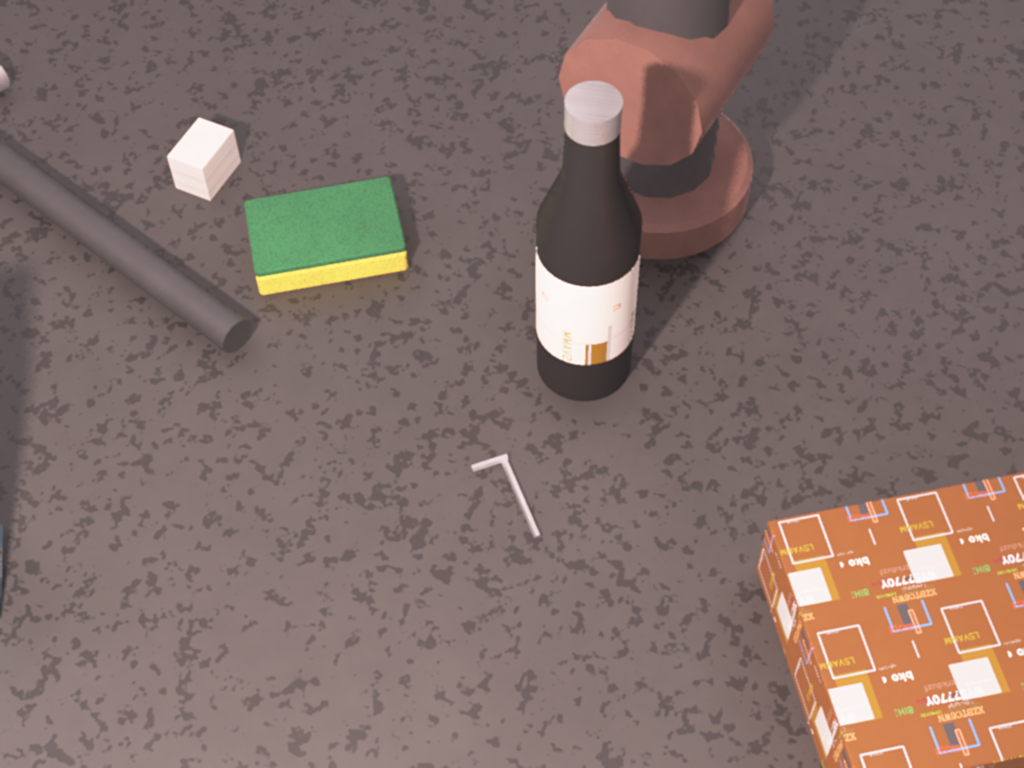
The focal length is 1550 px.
Between the block at (204, 159) and the bottle at (587, 254), what's closest to the camera?

The bottle

Between the sponge at (325, 235) and the spot at pixel (883, 524), what's closest to the camera?

The spot at pixel (883, 524)

Between the spot at pixel (728, 126) and the spot at pixel (801, 549), what's closest to the camera?

The spot at pixel (801, 549)

Between the spot at pixel (528, 226) and the spot at pixel (901, 675), what's closest to the camera?

The spot at pixel (901, 675)

What's the camera depth reading for the hex key at (515, 487)? No need to be exact.

37 inches

depth of the spot at pixel (552, 199)
No need to be exact.

34 inches

Tell me how far it is between the hex key at (515, 487) and the bottle at (587, 254). No need to be exact.

6 inches

